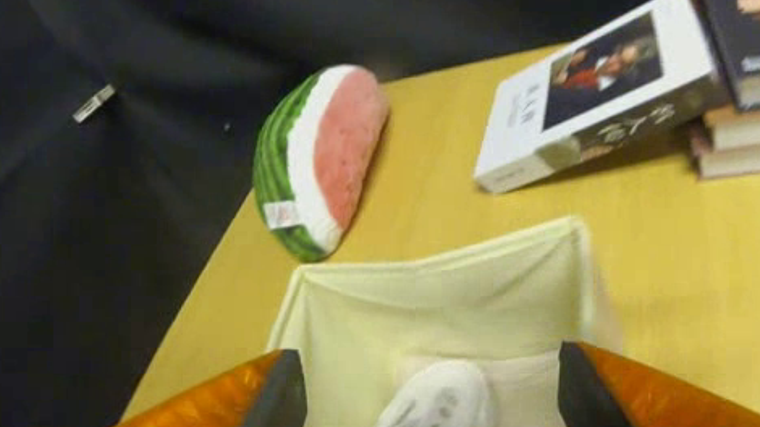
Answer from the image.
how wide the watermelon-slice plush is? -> It measures about 134 millimetres.
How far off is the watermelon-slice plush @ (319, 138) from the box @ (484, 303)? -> roughly 323 millimetres
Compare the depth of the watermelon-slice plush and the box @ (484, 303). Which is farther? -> The watermelon-slice plush, I'd say.
